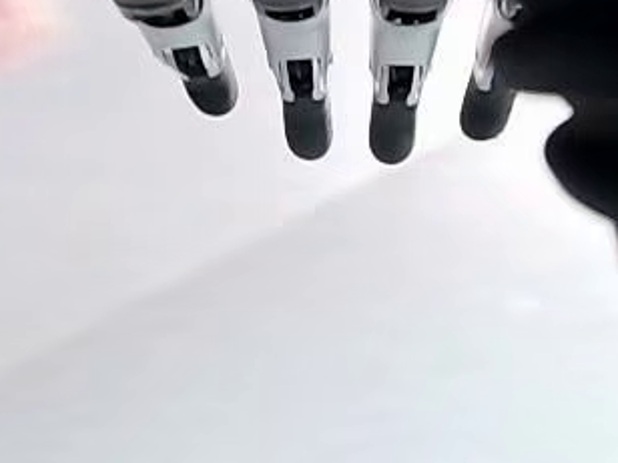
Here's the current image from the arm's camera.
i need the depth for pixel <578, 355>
about 78.5cm

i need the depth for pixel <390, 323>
about 80.9cm

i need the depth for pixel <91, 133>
about 70.9cm

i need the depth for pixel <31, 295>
about 75.1cm

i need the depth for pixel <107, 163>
about 73.1cm

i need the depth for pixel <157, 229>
about 80.1cm

